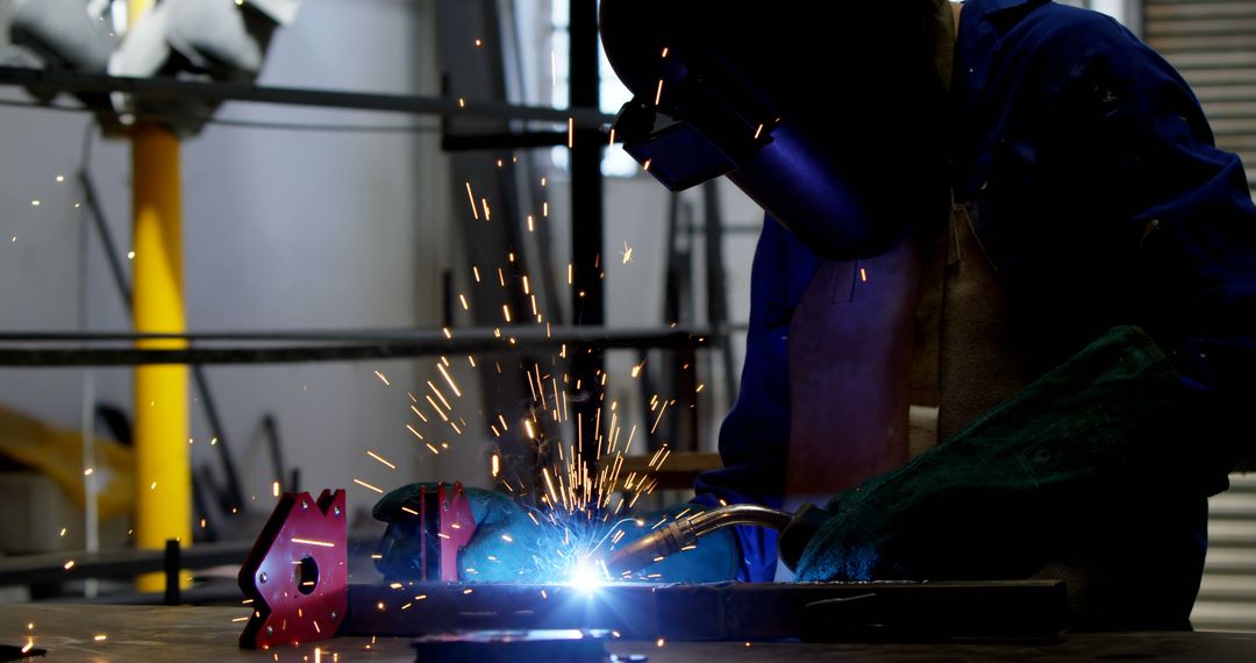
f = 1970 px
The depth of the green welding glove seen at [1030, 477] is 5 ft.
Between point [884, 115] and the metal workpiece seen at [713, 612], the greater distance from the camera belongs to point [884, 115].
Measured point to point, the green welding glove seen at [1030, 477] and the metal workpiece seen at [713, 612] are 1 ft apart.
Point [1005, 16] appears at a camera distance of 6 ft.
Seen from the camera, point [1008, 91] lies at a depth of 6 ft.
The distance from the camera to point [891, 76] is 6 ft.
